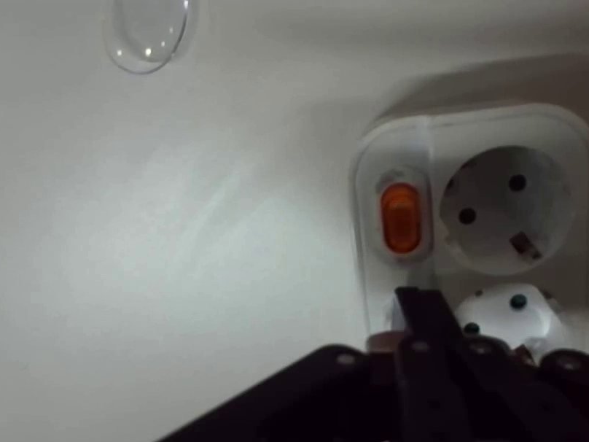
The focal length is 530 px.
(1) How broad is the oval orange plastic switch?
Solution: 1.2 cm
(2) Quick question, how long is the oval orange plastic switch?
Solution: 2.3 cm
